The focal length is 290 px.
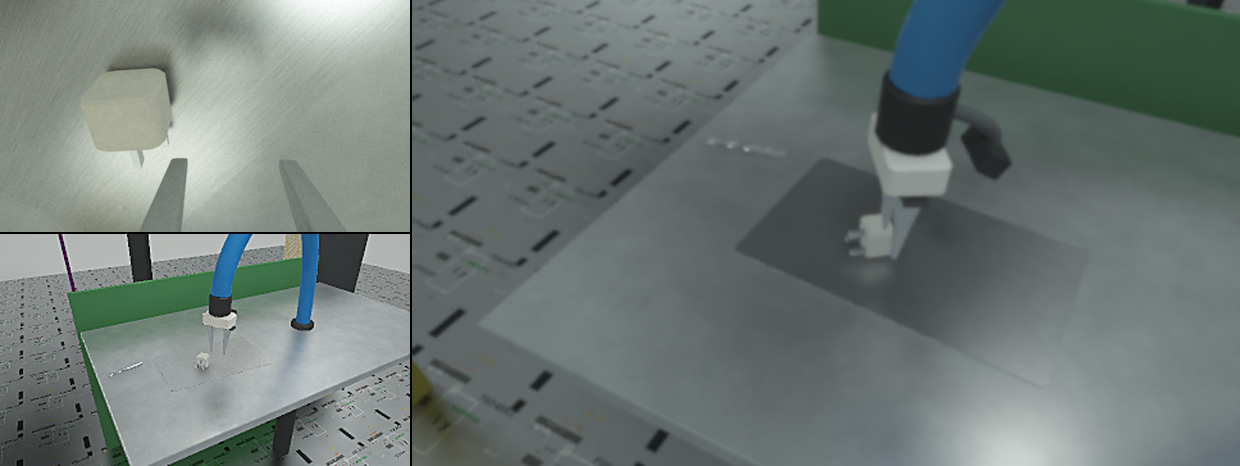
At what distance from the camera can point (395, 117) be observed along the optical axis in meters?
0.173

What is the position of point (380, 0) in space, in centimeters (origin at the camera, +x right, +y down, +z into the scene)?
(8.4, -5.6, 13.8)

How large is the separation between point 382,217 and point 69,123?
23.5cm

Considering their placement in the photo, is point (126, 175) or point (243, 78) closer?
point (243, 78)

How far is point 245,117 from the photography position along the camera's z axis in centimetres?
17.4

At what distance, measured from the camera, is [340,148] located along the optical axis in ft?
0.609

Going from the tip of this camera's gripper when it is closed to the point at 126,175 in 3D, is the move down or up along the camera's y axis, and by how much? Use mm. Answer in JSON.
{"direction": "down", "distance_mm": 23}

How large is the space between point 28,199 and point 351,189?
0.783ft

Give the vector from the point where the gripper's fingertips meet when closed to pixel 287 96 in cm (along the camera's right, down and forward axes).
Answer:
(3.6, -3.0, 5.1)

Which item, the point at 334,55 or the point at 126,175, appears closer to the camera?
the point at 334,55

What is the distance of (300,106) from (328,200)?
0.087 meters

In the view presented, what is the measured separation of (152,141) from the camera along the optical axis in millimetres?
138

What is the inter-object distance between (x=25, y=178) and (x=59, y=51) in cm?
10.6

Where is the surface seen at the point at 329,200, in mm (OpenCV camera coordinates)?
(91, 62, 210)

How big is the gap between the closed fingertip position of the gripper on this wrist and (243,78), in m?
0.062

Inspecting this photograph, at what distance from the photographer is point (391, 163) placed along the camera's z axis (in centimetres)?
19.1

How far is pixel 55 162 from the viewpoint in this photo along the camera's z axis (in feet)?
0.645

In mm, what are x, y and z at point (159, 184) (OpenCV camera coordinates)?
(-33, 49, 205)

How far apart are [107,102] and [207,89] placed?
59 mm

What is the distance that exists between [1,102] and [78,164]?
6.0 centimetres

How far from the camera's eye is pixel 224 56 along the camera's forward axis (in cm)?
15.4

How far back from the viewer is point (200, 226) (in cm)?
22.9

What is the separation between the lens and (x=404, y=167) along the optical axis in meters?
0.192

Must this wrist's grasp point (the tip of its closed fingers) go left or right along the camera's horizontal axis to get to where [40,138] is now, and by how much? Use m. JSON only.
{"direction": "left", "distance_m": 0.118}

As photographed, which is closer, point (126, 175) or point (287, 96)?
point (287, 96)
